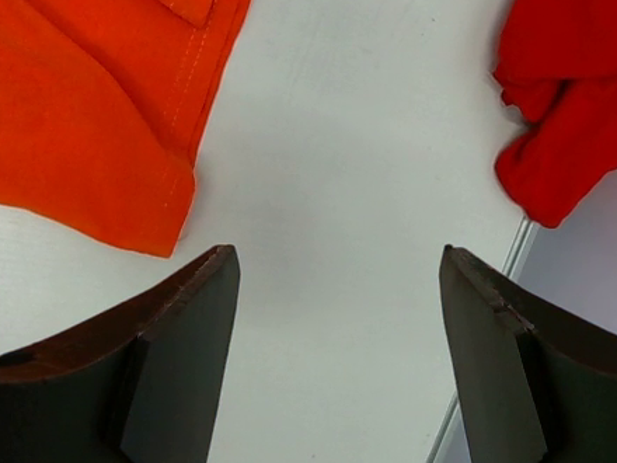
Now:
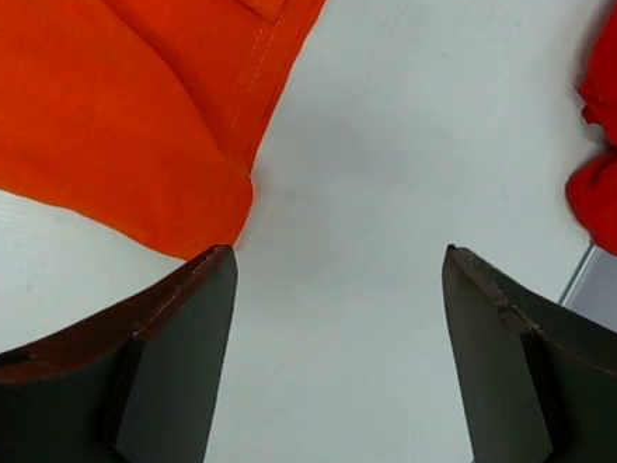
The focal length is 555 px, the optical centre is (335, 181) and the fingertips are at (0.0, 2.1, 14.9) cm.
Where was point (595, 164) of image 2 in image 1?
[517, 142]
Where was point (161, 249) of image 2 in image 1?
[114, 243]
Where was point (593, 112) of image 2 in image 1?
[509, 95]
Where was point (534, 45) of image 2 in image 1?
[448, 37]
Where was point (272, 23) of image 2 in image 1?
[201, 29]
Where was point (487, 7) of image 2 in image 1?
[400, 5]
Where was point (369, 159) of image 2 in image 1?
[304, 150]
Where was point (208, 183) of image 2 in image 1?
[152, 177]
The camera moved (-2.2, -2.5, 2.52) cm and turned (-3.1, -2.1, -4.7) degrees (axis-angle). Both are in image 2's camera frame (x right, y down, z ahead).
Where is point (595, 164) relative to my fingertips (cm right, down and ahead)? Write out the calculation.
Match in image 1: (517, 142)
Lens distortion: small
Without the rotation = (517, 142) rotated by (3.1, 2.1, 4.7) degrees = (545, 127)
Shift in x = 545 - 595 = -50 px
Pixels from centre = 545 - 335 = 210 px
Depth = (focal length · move right - pixels from centre · move ahead) / shift = (555 · (-2.2) - 210 · 2.52) / (-50) = (-1221 - 529.2) / (-50) = -1750.2 / (-50) = 35.0 cm
Right of the camera = (x - centre x) · depth / focal length = (595 - 335) · 35.0 / 555 = 16.4 cm
Down from the camera = (y - centre y) · depth / focal length = (164 - 181) · 35.0 / 555 = -1.1 cm
Offset = (right, down, depth) - fingertips = (16.4, -1.1, 35.0) - (0.0, 2.1, 14.9) = (16.4, -3.2, 20.1) cm
Is that point where the fingertips would close? no
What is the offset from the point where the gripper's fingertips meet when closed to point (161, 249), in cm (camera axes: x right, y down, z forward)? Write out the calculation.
Match in image 1: (114, 243)
Lens distortion: small
Without the rotation = (114, 243) rotated by (3.1, 2.1, 4.7) degrees = (135, 195)
Shift in y = 195 - 249 = -54 px
Pixels from centre = 195 - 181 = 14 px
Depth = (focal length · move down - pixels from centre · move ahead) / shift = (555 · (-2.5) - 14 · 2.52) / (-54) = (-1387.5 - 35.28) / (-54) = -1422.78 / (-54) = 26.3 cm
Right of the camera = (x - centre x) · depth / focal length = (161 - 335) · 26.3 / 555 = -8.2 cm
Down from the camera = (y - centre y) · depth / focal length = (249 - 181) · 26.3 / 555 = 3.2 cm
Offset = (right, down, depth) - fingertips = (-8.2, 3.2, 26.3) - (0.0, 2.1, 14.9) = (-8.2, 1.1, 11.4) cm
Is that point where the fingertips would close? no
